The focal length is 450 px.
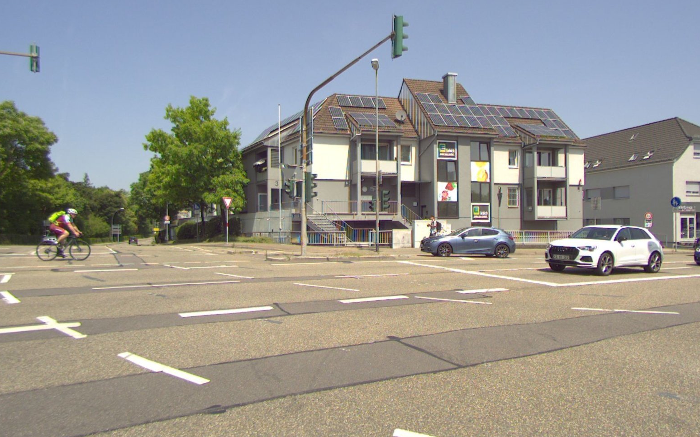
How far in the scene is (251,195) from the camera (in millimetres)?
38394

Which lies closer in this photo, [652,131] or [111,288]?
[111,288]

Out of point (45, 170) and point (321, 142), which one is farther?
point (45, 170)

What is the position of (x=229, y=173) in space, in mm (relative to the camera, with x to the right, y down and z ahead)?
(-9209, -3290, 33501)

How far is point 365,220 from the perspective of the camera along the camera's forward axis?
33721 millimetres

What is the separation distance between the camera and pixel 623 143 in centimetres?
5000

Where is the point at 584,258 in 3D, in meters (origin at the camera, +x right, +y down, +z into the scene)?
(7.37, 1.22, 14.34)

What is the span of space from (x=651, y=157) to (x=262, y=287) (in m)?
46.7

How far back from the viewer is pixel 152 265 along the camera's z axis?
1286 cm

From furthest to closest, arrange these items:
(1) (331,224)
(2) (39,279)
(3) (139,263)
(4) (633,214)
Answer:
(4) (633,214), (1) (331,224), (3) (139,263), (2) (39,279)

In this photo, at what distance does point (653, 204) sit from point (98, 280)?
48754 millimetres

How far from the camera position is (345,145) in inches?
1303

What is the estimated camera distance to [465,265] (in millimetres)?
15504

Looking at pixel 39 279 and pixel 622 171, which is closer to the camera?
pixel 39 279

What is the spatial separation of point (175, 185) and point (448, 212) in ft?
77.7

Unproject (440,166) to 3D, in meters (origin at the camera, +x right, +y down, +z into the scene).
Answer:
(7.15, -3.96, 35.59)

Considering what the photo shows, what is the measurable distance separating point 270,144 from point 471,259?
2248 centimetres

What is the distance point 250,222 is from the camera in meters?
38.7

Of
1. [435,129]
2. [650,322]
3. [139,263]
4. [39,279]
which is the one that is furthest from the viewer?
[435,129]

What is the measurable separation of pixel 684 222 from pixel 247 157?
41.1 m

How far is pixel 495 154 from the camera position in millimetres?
37025

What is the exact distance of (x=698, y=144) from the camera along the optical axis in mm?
44159

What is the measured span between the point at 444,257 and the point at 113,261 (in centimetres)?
1226
